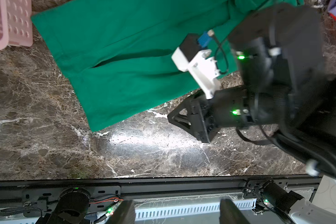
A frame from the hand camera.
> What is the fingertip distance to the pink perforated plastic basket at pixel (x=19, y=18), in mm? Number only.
332
